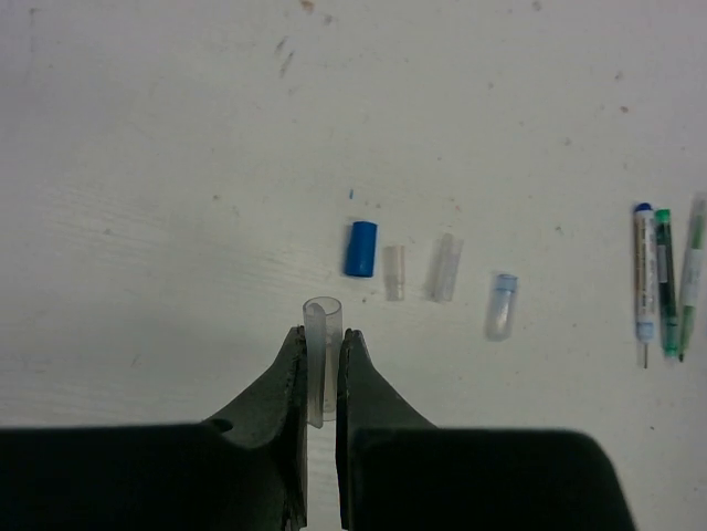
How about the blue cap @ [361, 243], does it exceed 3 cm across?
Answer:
Nope
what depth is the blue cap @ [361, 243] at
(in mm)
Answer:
That's 246 mm.
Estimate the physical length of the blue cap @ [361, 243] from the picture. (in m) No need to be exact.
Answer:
0.03 m end to end.
